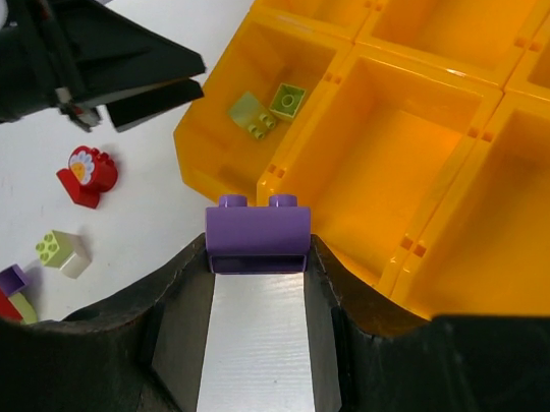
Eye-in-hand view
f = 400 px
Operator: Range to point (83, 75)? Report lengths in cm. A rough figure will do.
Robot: 24 cm
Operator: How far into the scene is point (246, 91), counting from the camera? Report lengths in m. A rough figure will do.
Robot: 0.41 m
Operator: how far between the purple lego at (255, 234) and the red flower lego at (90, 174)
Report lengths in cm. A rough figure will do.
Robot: 42 cm
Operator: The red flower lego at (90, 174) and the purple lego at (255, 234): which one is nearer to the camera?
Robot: The purple lego
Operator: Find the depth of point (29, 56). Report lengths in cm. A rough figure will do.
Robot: 24 cm
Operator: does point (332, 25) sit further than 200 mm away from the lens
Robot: Yes
